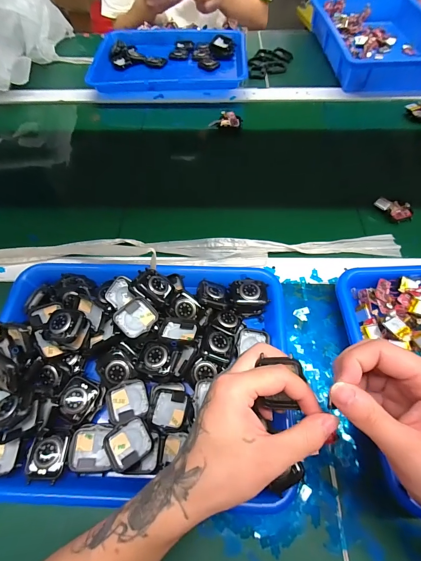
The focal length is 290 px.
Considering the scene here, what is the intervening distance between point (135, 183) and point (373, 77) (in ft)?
3.323

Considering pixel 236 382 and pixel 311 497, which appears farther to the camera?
pixel 311 497

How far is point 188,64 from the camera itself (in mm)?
641

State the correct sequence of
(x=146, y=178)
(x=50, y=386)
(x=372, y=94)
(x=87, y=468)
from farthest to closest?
(x=146, y=178) > (x=372, y=94) > (x=50, y=386) > (x=87, y=468)

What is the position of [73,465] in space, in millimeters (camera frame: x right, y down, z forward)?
(-129, 175, 278)

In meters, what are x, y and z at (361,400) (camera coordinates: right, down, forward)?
(0.100, 0.079, 0.194)

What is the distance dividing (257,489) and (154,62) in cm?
77.6

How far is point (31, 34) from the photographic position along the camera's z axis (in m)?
0.638

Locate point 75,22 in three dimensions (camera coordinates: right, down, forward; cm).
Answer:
(-84.4, -160.8, 182.9)

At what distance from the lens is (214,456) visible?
0.196 metres

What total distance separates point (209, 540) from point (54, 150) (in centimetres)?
87.4

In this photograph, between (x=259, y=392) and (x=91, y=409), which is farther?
(x=91, y=409)

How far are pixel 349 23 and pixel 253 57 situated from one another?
27.5 centimetres

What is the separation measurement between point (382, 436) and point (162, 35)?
2.804ft

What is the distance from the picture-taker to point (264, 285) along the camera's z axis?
1.206ft

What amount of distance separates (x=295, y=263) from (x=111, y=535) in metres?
0.343

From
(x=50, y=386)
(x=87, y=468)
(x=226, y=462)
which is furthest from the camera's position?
(x=50, y=386)

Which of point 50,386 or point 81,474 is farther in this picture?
point 50,386

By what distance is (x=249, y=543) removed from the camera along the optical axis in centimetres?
26.8

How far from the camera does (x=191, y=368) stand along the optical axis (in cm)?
32.0

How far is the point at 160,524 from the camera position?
0.193 meters

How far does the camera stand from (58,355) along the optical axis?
31.6 cm

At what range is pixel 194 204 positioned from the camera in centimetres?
143.6
